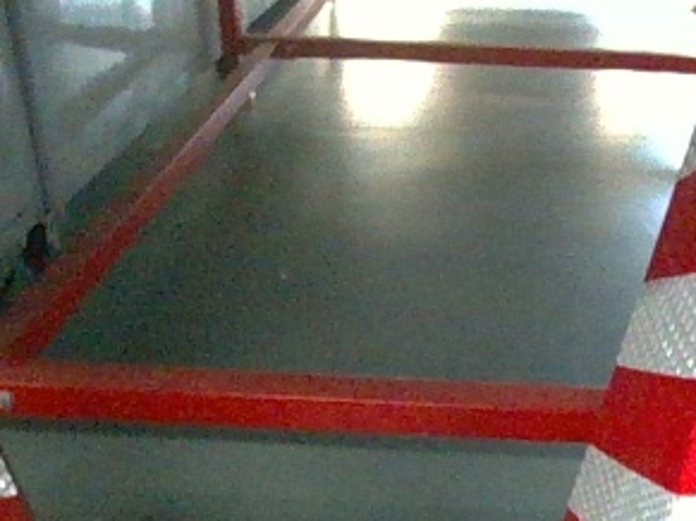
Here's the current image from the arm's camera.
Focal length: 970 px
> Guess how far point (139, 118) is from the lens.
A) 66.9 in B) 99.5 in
A
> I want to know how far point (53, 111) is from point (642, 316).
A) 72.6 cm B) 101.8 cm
B
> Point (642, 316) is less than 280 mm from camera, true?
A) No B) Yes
A
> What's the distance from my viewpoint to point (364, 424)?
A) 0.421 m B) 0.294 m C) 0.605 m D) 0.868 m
D
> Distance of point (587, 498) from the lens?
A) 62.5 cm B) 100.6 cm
A
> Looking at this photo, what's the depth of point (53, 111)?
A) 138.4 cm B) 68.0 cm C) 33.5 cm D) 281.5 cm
A
